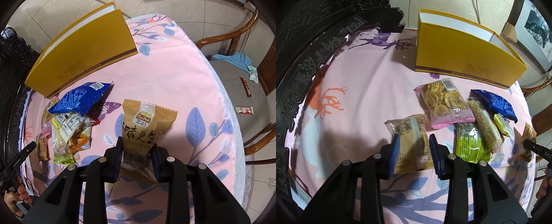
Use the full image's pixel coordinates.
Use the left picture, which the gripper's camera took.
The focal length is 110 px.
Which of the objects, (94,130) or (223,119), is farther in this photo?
(94,130)

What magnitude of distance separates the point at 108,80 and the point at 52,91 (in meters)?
0.20

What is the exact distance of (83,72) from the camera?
22.9 cm

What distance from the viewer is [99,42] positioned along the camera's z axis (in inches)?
6.59

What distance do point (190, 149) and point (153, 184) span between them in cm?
7.0

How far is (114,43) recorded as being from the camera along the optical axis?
17.9 centimetres

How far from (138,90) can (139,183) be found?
154 mm

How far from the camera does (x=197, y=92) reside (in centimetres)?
15.1

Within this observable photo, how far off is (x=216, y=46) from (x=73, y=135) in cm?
89.2

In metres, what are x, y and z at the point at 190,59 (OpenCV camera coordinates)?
(0.108, -0.108, 0.174)

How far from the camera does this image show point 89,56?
191mm

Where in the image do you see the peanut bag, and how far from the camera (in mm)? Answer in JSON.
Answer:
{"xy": [146, 127], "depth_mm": 107}

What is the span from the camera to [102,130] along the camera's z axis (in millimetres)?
175

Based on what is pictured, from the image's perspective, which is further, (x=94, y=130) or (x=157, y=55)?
(x=157, y=55)

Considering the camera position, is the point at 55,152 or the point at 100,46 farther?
the point at 100,46

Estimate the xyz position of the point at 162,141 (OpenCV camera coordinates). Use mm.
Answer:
(37, 41, 143)

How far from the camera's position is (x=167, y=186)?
0.387 ft

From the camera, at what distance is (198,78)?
0.16 metres
